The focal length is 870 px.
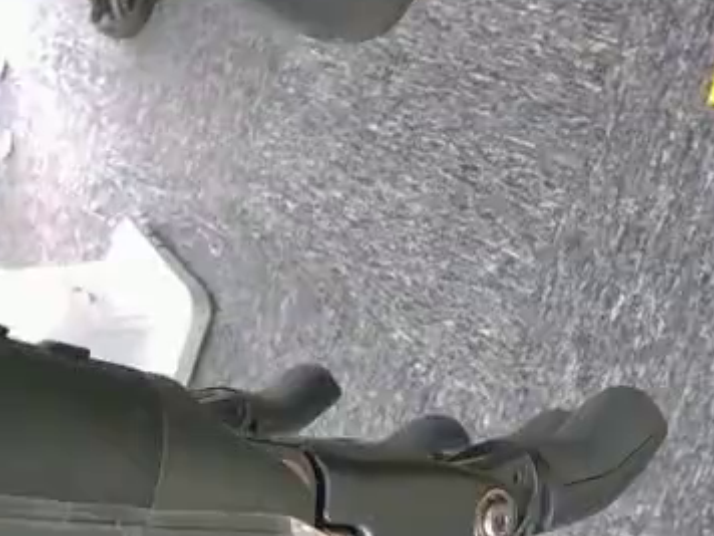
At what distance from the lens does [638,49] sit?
0.605m

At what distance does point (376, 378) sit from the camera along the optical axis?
79.6 cm

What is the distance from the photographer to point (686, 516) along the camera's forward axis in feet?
1.852

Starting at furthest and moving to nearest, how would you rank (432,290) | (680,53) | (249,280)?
1. (249,280)
2. (432,290)
3. (680,53)

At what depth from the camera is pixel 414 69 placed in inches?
30.67

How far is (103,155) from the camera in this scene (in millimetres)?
1229

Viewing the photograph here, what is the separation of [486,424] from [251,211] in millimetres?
383

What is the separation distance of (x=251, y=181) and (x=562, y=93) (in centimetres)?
40.8

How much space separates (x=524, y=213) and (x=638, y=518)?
9.37 inches

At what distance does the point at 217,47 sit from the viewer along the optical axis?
1.027 metres

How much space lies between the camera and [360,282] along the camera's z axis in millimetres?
819

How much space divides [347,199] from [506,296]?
0.709 feet

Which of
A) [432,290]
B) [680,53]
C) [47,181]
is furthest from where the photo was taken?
[47,181]

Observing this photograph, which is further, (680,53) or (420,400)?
(420,400)

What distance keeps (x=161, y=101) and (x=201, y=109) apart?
9.9 cm

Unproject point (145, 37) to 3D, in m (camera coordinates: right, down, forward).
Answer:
(-0.280, -0.308, 1.161)

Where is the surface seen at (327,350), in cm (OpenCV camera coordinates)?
(-2.6, 7.8, 84.6)

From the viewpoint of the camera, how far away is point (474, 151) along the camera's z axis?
72.1 centimetres

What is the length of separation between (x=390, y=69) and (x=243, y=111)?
0.774 feet

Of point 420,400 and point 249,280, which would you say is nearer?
point 420,400

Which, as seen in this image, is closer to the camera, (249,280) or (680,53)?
(680,53)

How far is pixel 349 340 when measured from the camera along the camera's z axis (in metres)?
0.824

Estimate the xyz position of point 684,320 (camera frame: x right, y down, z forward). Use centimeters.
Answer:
(22.0, 3.5, 57.1)
